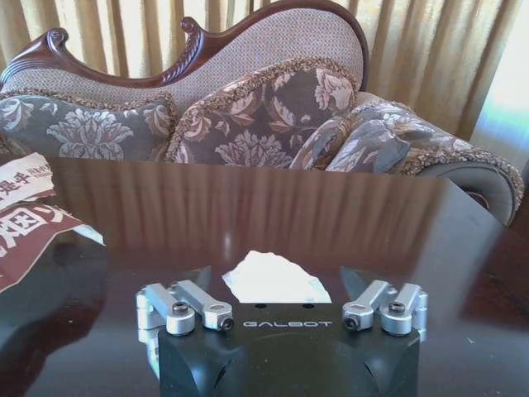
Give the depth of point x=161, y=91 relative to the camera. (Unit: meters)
1.442
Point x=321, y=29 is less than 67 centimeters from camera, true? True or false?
false
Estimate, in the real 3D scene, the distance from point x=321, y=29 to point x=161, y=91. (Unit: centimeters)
74.2
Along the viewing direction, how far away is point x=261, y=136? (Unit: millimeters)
1278
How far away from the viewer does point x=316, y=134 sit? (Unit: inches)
40.9
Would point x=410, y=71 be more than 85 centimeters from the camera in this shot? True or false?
true
